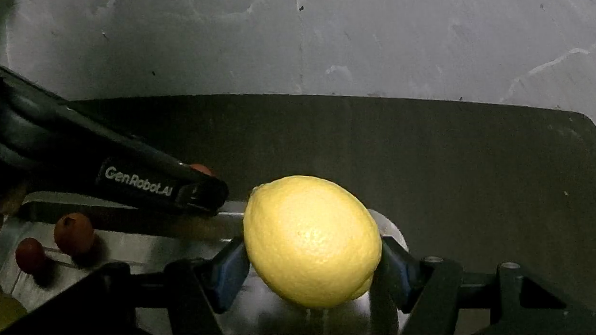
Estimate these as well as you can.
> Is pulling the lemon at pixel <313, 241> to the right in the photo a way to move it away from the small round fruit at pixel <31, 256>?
yes
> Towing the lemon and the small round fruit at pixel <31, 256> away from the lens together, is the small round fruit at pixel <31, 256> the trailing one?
no
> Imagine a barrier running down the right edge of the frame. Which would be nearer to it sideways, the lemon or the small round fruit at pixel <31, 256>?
the lemon
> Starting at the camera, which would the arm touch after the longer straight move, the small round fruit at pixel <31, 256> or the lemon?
the small round fruit
